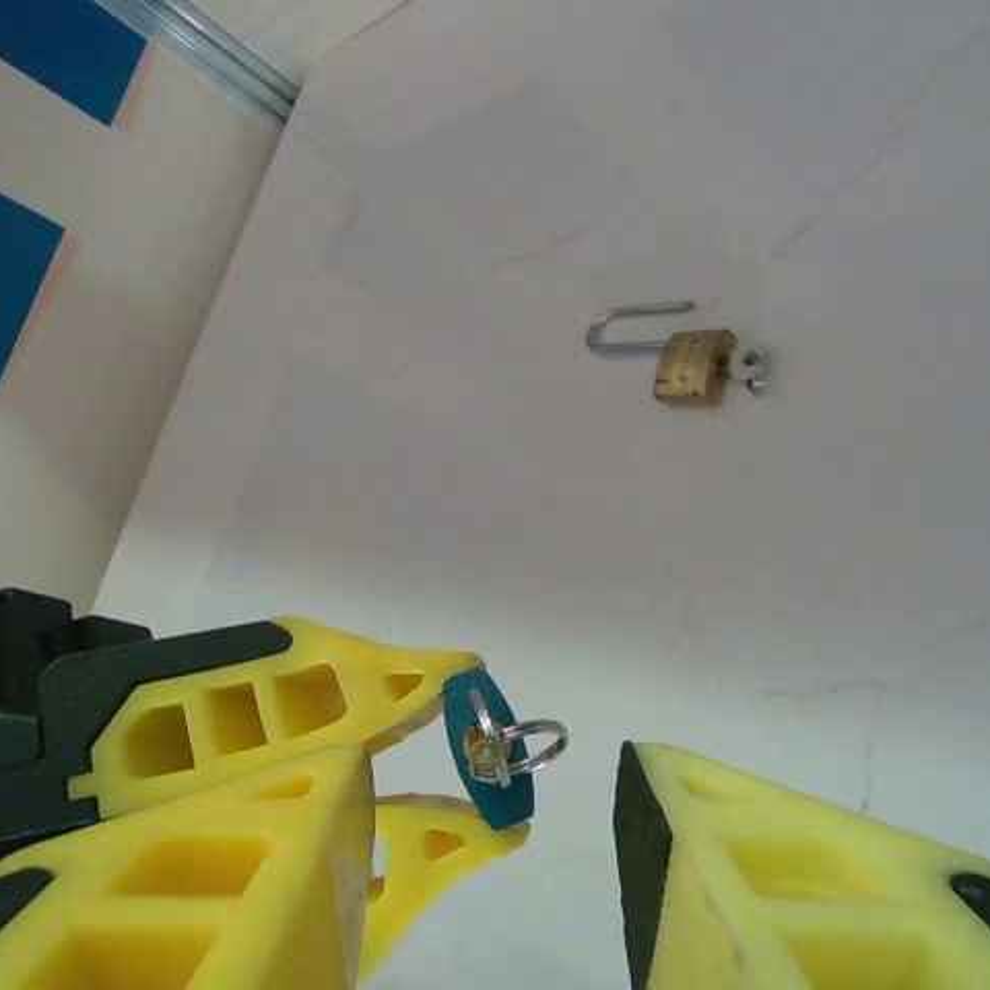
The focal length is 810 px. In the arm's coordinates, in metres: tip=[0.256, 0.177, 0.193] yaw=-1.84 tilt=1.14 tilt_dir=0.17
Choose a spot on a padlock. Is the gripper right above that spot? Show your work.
Padlock: pixel (489, 753)
Going straight down, the gripper lands at: (965, 872)
Gap right in the picture ~ -0.022 m
Gap up in the picture ~ 0.009 m
Picture right, in the arm's axes = (cos(yaw), sin(yaw)) = (cos(-1.84), sin(-1.84)) = (-0.266, -0.964)
Picture up, in the arm's axes = (-sin(yaw), cos(yaw)) = (0.964, -0.266)
Move = gap right * picture right + gap up * picture up = -0.022 * (-0.266, -0.964) + 0.009 * (0.964, -0.266) = (0.015, 0.019) m
Goal = tip + move = (0.256, 0.177) + (0.015, 0.019) = (0.271, 0.196) m
Length of the move = sqrt(0.015**2 + 0.019**2) = 0.024 m
Lined up (within 0.02 m)? 0.024 >= 0.02, so no
